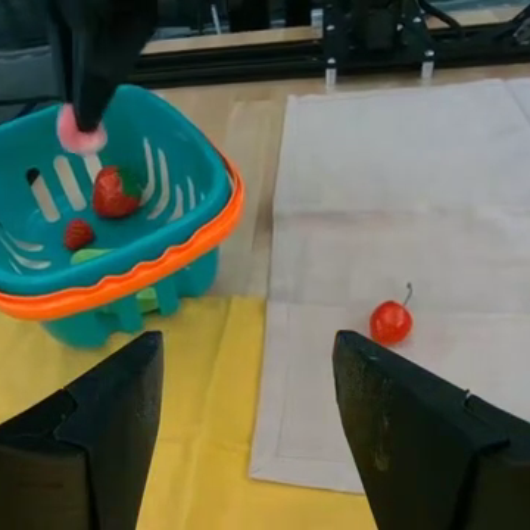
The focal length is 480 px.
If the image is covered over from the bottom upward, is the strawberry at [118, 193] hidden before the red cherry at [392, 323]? no
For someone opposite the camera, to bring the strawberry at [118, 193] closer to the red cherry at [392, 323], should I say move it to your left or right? left
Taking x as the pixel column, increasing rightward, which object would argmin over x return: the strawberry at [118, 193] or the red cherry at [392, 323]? the strawberry
